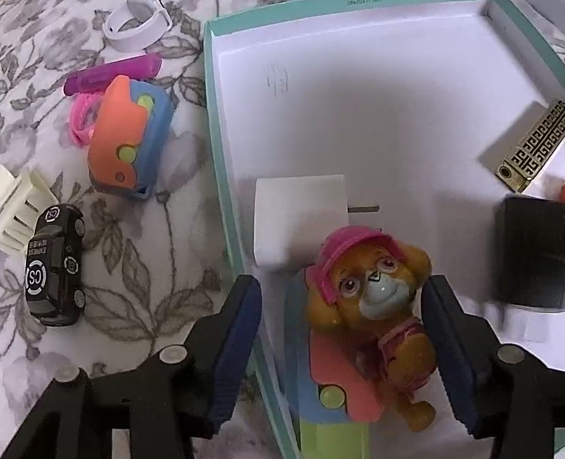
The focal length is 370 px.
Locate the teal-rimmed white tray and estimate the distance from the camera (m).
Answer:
(213, 112), 0.190 m

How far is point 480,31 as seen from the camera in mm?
228

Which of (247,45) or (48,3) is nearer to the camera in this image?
(247,45)

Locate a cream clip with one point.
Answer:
(16,214)

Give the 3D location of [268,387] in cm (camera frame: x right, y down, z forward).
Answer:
(-0.7, 6.5, 14.3)

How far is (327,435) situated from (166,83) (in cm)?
23.6

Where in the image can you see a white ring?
(137, 22)

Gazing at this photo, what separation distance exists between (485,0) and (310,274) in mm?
265

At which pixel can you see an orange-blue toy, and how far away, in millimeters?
[127, 135], 197 millimeters

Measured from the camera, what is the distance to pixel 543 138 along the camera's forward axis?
0.563 ft

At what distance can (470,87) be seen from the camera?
0.683 feet

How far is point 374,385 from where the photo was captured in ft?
0.456

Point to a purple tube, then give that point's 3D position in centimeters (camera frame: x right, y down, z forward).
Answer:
[107, 74], at (-12.3, -10.0, 21.7)

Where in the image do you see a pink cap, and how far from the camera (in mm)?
(344, 246), 122 mm

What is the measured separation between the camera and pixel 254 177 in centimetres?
20.2

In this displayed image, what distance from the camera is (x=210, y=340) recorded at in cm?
8.6

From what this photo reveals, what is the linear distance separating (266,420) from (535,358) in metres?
0.127

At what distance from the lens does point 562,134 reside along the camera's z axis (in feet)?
0.563

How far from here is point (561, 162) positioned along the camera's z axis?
0.596ft

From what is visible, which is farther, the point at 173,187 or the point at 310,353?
the point at 173,187

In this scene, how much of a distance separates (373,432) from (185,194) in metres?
0.157

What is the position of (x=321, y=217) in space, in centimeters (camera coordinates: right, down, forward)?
(1.7, -0.5, 16.0)
